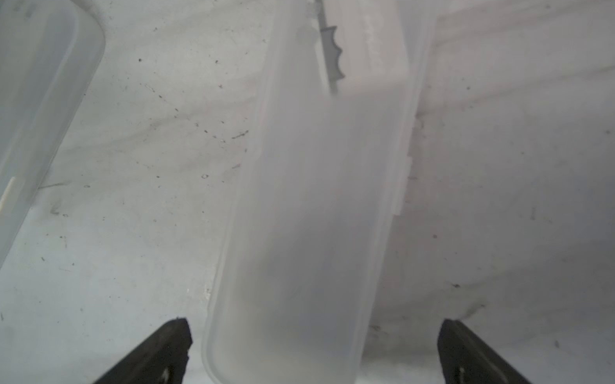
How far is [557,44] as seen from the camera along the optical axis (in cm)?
12.0

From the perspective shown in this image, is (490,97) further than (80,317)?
No

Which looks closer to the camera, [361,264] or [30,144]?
[361,264]

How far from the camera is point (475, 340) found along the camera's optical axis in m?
0.08

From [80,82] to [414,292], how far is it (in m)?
0.22

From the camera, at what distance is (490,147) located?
0.407ft

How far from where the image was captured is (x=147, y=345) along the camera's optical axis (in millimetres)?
81

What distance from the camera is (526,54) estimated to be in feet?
0.40

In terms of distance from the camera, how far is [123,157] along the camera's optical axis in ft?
0.51

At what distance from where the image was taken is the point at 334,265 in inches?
5.31

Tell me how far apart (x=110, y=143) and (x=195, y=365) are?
127mm

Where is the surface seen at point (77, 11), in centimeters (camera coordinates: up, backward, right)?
(10.5, -16.6, -14.3)

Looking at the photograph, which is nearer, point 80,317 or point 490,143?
point 490,143

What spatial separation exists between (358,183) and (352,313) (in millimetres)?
61

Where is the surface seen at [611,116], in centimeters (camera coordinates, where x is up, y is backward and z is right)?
(3.2, -11.6, 14.1)

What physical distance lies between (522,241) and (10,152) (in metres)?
0.29

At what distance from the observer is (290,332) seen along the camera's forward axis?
0.452 feet

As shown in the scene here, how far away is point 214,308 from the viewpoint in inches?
5.68

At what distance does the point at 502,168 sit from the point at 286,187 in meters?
0.11

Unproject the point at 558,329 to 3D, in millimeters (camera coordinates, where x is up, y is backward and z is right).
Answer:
(-58, -117, 115)
